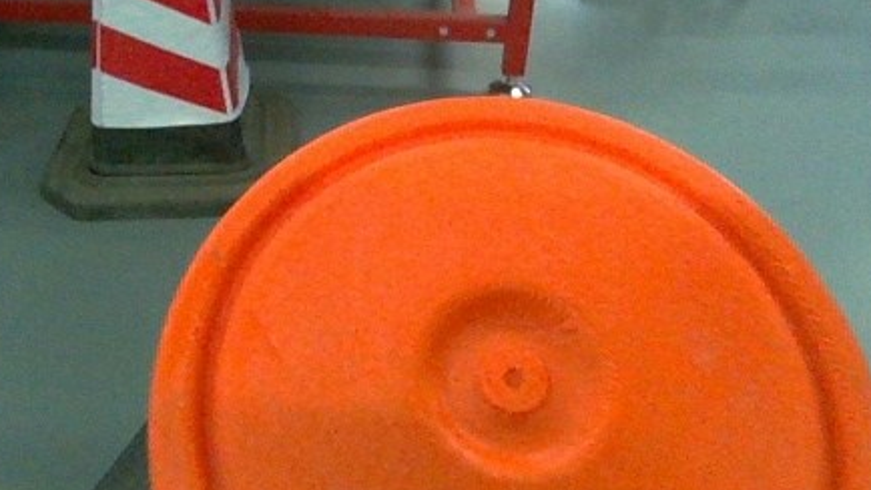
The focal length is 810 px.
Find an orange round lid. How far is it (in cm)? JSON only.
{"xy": [500, 374], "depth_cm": 6.3}
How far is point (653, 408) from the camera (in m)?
0.063
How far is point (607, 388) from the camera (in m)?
0.063
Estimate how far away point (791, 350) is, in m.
0.063
